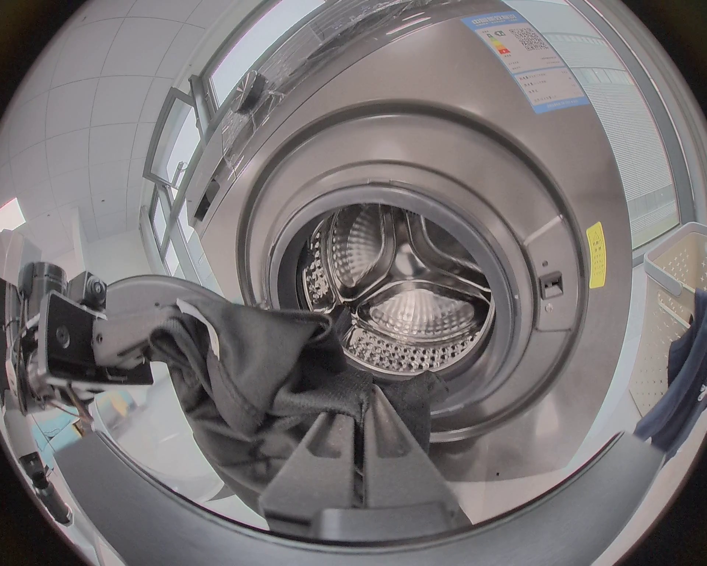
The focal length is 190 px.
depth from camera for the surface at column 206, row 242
31.4 cm

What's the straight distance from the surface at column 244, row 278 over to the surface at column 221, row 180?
16.2 cm

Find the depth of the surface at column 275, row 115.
15.8 cm

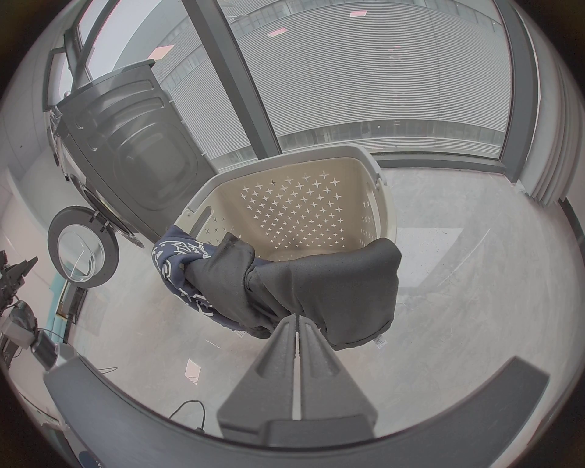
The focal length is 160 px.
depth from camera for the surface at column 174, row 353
44.0 cm

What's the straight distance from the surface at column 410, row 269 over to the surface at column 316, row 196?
36.5 cm

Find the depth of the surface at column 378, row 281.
12.0 cm

